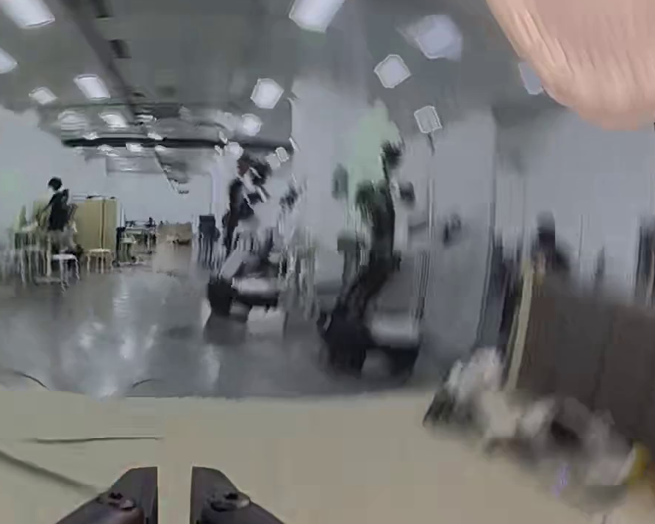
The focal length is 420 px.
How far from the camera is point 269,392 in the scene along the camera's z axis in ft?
7.893

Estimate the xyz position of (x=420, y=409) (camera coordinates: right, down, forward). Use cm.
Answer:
(30.6, 43.7, 124.0)

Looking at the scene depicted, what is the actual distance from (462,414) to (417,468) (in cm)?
23.5

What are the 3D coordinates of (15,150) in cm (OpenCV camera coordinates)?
(-431.3, -177.0, 467.0)

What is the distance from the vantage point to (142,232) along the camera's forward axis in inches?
225.37

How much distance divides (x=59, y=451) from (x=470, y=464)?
86.5 cm

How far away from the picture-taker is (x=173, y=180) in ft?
19.426

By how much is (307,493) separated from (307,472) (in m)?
0.075

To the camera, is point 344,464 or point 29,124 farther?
point 29,124

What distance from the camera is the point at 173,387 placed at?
2.175 metres

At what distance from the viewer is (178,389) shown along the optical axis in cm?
216.5

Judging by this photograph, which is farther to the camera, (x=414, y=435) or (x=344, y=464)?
(x=414, y=435)

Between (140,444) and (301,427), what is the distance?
0.398 m

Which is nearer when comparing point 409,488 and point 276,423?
point 409,488

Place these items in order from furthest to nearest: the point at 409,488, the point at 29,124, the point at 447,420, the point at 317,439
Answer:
the point at 29,124, the point at 447,420, the point at 317,439, the point at 409,488

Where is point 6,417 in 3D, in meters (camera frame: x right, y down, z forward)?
(-0.606, 0.308, 0.598)

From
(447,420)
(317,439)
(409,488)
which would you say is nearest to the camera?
(409,488)

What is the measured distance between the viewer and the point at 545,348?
116.4cm

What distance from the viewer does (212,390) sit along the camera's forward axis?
2.258m

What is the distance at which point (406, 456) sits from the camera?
89.1 centimetres

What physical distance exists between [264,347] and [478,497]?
2.822m

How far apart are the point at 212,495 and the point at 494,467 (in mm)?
979

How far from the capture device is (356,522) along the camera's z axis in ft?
1.979
